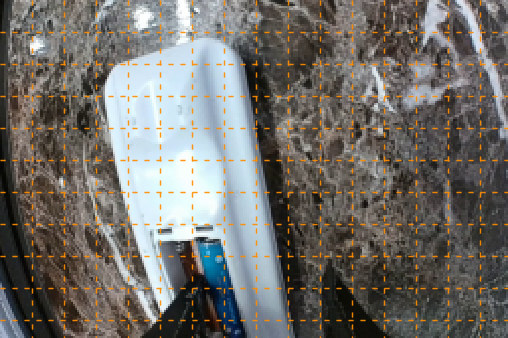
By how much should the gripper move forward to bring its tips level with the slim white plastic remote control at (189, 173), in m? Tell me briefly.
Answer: I'd say 0.006 meters.
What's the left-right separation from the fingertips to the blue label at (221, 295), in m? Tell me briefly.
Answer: Looks like 0.014 meters left.
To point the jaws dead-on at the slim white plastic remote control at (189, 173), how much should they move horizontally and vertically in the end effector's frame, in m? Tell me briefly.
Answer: Jog 0.021 meters left and 0.044 meters up.
